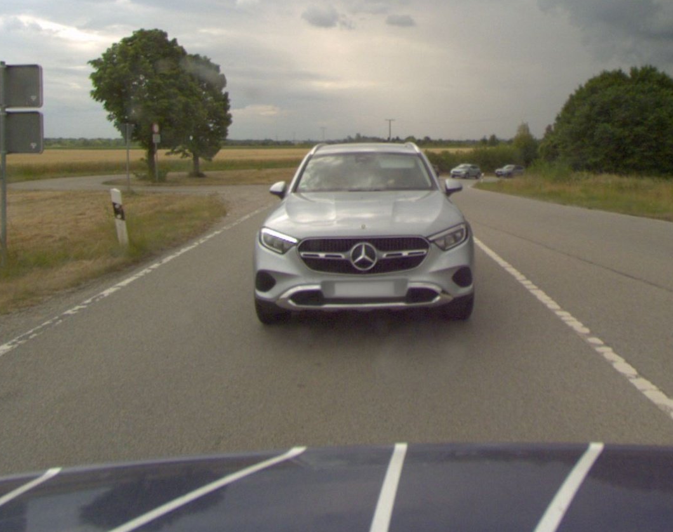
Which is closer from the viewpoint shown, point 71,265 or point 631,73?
point 71,265

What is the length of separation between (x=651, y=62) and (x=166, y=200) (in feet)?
123

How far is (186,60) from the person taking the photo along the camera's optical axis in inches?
1278

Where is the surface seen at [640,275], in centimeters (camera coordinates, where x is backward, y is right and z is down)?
(-749, 410, 13)

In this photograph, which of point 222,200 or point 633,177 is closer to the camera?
point 222,200

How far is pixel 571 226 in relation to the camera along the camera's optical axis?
12843 mm

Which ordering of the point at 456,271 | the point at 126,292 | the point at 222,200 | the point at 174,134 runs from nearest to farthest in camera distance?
the point at 456,271 < the point at 126,292 < the point at 222,200 < the point at 174,134

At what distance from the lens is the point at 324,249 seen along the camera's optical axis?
15.0 ft

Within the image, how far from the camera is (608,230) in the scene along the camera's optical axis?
12180 mm

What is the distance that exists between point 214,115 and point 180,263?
30.3 meters

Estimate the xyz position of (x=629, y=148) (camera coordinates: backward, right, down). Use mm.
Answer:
(-30927, 16927, -6621)

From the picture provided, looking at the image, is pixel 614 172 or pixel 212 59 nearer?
pixel 614 172

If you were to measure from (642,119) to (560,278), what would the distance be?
2938 cm

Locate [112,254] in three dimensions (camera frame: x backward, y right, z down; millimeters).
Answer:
(-8807, -3131, -224)

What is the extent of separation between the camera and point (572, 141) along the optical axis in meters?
34.3

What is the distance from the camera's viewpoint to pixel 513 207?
18.0m

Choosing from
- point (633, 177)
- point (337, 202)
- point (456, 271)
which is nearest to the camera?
point (456, 271)

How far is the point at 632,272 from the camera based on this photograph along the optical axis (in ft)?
25.0

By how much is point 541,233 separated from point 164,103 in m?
24.5

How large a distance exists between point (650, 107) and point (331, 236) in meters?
33.7

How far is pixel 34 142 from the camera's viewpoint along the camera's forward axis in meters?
8.25

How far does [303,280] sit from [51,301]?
12.9ft

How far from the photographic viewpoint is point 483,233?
37.9ft
